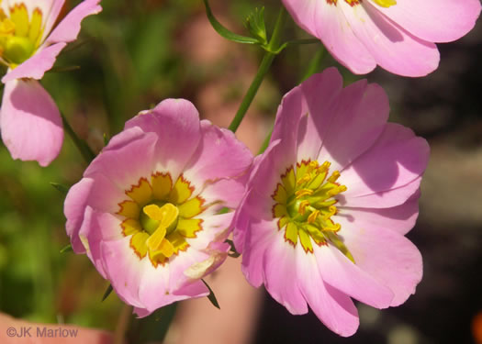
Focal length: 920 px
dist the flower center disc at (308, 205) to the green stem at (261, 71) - 2.7 centimeters
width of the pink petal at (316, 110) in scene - 0.9 centimeters
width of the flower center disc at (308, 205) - 1.7 centimeters
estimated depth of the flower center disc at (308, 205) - 17.3 centimeters
